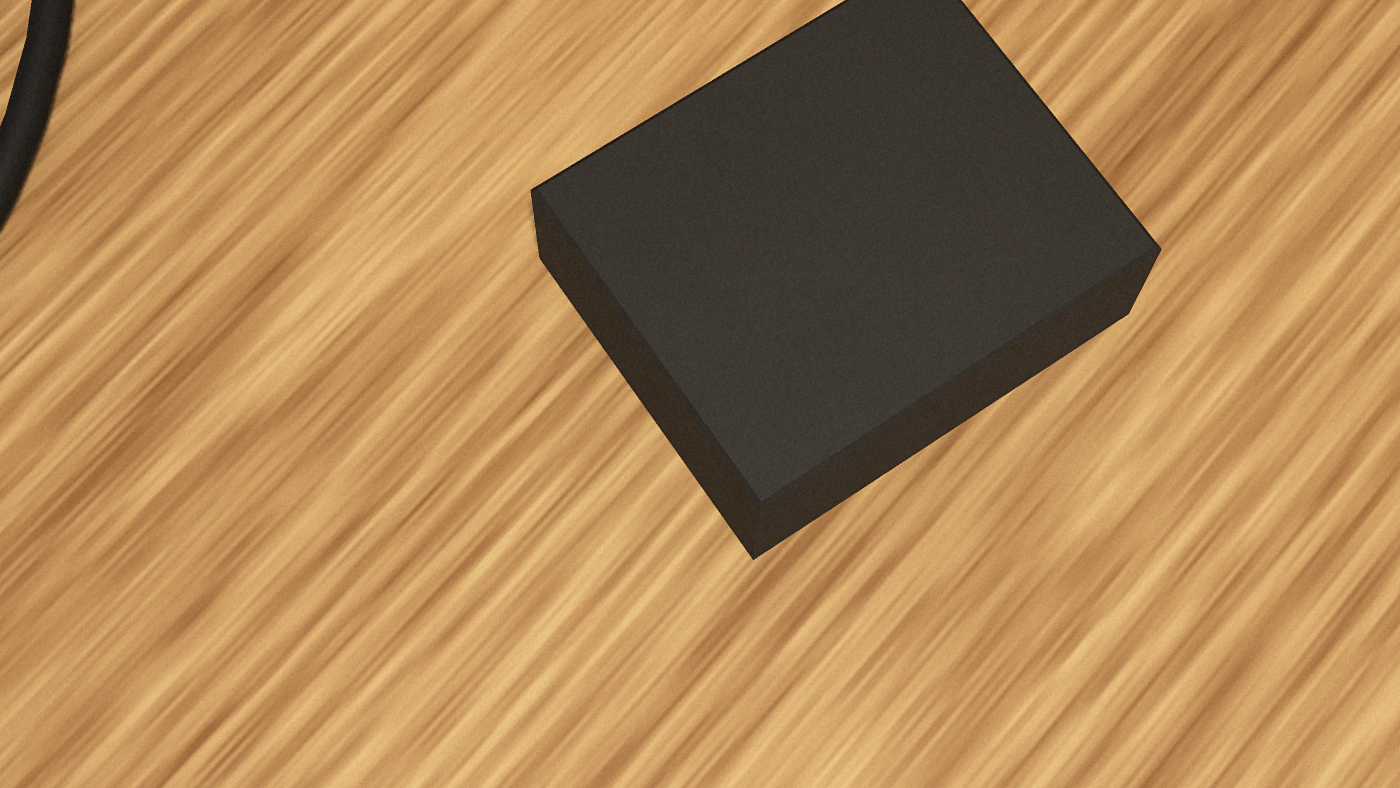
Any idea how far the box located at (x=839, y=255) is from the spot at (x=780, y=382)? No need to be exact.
Roughly 21 millimeters.
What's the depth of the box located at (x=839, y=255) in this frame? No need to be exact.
333 millimeters from the camera.
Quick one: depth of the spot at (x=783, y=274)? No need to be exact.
About 332 millimeters from the camera.
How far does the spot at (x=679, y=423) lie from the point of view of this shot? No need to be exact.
The spot at (x=679, y=423) sits about 336 millimeters away.
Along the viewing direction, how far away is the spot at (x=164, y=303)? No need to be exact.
Estimated at 358 millimeters.
